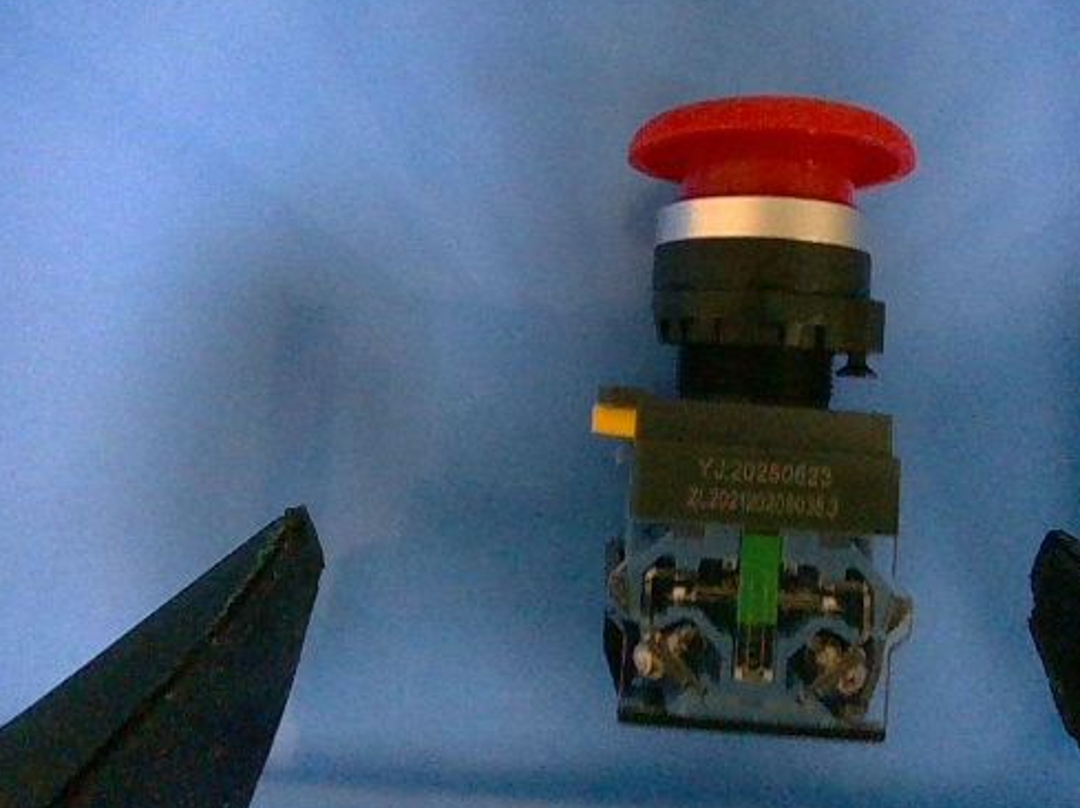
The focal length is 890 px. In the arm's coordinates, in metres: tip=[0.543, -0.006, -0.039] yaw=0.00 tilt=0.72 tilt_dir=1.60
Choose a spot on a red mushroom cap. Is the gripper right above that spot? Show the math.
Red mushroom cap: pixel (769, 146)
Spot straight below the gripper: (659, 523)
Offset right in the image ≈ 0.013 m
Offset up in the image ≈ 0.044 m
Image right, in the arm's axes = (cos(yaw), sin(yaw)) = (cos(0.00), sin(0.00)) = (1.000, 0.000)
Image up, in the arm's axes = (-sin(yaw), cos(yaw)) = (0.000, 1.000)
Move = offset right × image right + offset up × image up = 0.013 × (1.000, 0.000) + 0.044 × (0.000, 1.000) = (0.013, 0.044) m
New position = tip + move = (0.543, -0.006) + (0.013, 0.044) = (0.556, 0.038) m
Distance to move = √(0.013² + 0.044²) = 0.046 m
Lined up (within 0.02 m)? 0.046 ≥ 0.02, so no
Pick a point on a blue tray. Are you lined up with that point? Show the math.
Blue tray: pixel (206, 237)
Spot straight below the gripper: (659, 523)
Offset right in the image ≈ -0.069 m
Offset up in the image ≈ 0.042 m
Image right, in the arm's axes = (cos(yaw), sin(yaw)) = (cos(0.00), sin(0.00)) = (1.000, 0.000)
Image up, in the arm's axes = (-sin(yaw), cos(yaw)) = (0.000, 1.000)
Move = offset right × image right + offset up × image up = -0.069 × (1.000, 0.000) + 0.042 × (0.000, 1.000) = (-0.069, 0.042) m
New position = tip + move = (0.543, -0.006) + (-0.069, 0.042) = (0.474, 0.036) m
Distance to move = √((-0.069)² + 0.042²) = 0.081 m
Lined up (within 0.02 m)? 0.081 ≥ 0.02, so no
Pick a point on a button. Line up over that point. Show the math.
Button: pixel (760, 436)
Spot straight below the gripper: (659, 523)
Offset right in the image ≈ 0.012 m
Offset up in the image ≈ 0.010 m
Image right, in the arm's axes = (cos(yaw), sin(yaw)) = (cos(0.00), sin(0.00)) = (1.000, 0.000)
Image up, in the arm's axes = (-sin(yaw), cos(yaw)) = (0.000, 1.000)
Move = offset right × image right + offset up × image up = 0.012 × (1.000, 0.000) + 0.010 × (0.000, 1.000) = (0.012, 0.010) m
New position = tip + move = (0.543, -0.006) + (0.012, 0.010) = (0.555, 0.004) m
Distance to move = √(0.012² + 0.010²) = 0.016 m
Lined up to begin with (within 0.02 m)? 0.016 < 0.02, so yes
